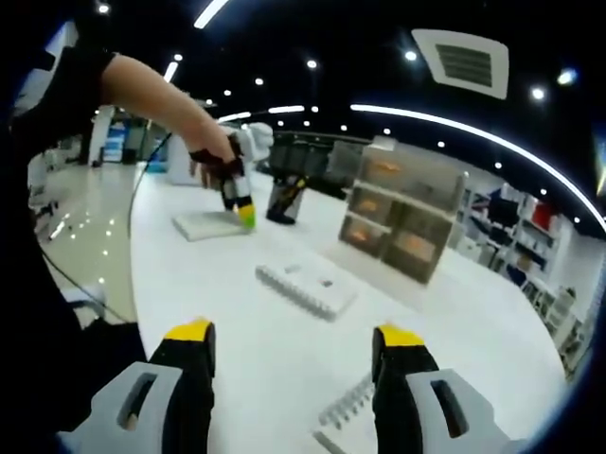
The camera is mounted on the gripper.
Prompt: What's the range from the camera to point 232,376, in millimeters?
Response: 112 mm

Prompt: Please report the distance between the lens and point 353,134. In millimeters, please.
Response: 4799 mm

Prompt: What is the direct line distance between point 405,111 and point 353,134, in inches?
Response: 79.6 in

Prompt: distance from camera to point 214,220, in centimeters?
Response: 35.3 cm

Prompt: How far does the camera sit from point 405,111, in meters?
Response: 2.878 m

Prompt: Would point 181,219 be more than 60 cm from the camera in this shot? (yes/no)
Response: no

